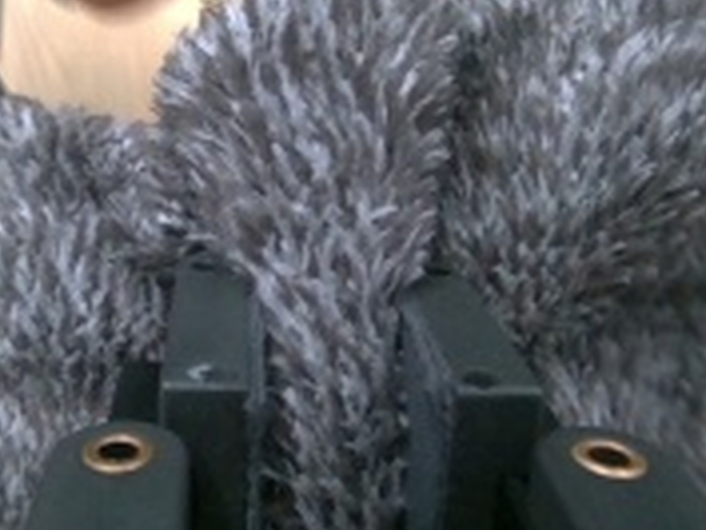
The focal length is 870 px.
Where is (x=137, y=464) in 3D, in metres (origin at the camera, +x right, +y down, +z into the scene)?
(-0.019, 0.017, 0.073)

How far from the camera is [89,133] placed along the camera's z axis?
0.121 meters

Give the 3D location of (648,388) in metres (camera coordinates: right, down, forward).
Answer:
(0.041, 0.017, 0.130)

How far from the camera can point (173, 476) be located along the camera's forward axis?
7.1cm

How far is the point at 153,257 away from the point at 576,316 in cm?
5.8

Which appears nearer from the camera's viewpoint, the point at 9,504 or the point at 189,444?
the point at 189,444

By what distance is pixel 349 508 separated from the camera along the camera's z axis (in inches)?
3.79

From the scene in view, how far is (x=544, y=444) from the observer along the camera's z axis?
0.082 m

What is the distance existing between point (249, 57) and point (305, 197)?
19 mm

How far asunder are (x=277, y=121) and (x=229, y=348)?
0.033m

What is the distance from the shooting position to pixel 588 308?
12.3 cm

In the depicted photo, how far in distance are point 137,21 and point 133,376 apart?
0.960ft

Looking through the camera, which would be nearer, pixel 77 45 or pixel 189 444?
pixel 189 444

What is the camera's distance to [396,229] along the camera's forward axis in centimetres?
10.5

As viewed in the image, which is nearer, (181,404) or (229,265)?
(181,404)

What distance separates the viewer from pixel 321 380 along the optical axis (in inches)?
3.80

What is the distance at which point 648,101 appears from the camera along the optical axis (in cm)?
11.7

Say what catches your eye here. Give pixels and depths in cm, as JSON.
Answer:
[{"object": "grey fuzzy cloth", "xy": [496, 133], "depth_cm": 12.0}]
